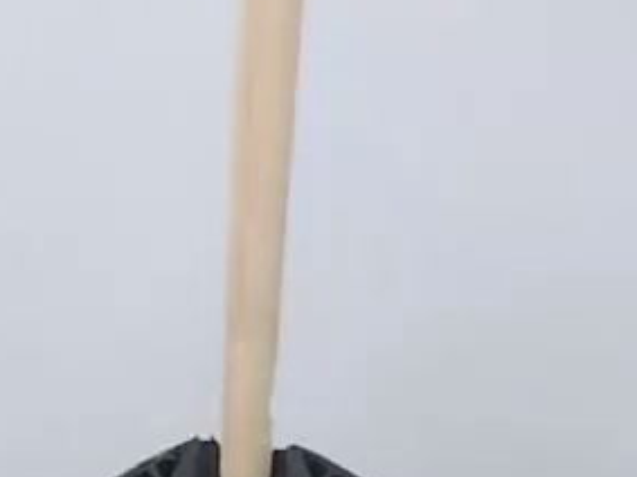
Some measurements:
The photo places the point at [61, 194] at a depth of 48.4 centimeters.
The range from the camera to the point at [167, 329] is 50.5 centimeters.
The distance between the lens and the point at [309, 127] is 45.8 centimeters.
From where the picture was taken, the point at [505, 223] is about 46.6 centimeters away.
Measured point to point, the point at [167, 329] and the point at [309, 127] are 12.8 centimeters apart.
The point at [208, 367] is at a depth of 51.0 centimeters.
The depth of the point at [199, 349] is 50.7 centimeters.
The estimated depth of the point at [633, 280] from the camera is 47.0 centimeters.
